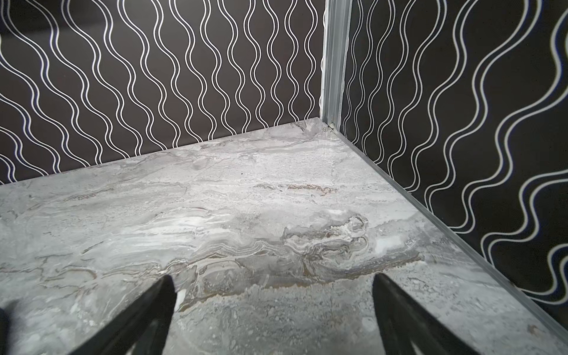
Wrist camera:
The range from the camera to the surface at x=483, y=45 is 8.0 in.
Judging by eye, the surface at x=95, y=80 is 14.4 in from the camera.
Measured from the camera, the surface at x=179, y=64 is 15.3 in away.
